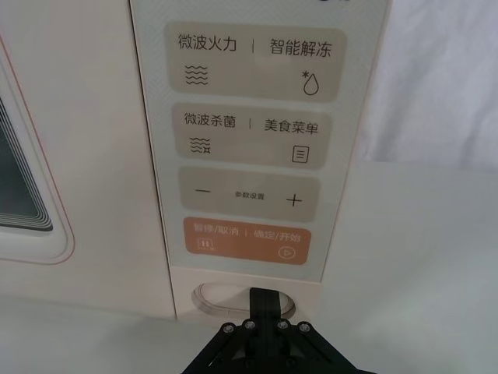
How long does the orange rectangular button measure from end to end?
58 mm
